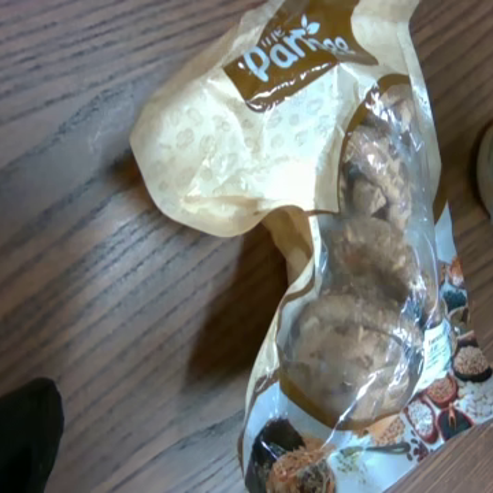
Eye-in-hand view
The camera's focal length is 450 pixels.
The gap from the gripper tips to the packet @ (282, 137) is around 93 mm.
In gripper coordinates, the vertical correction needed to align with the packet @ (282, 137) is 38 mm up.
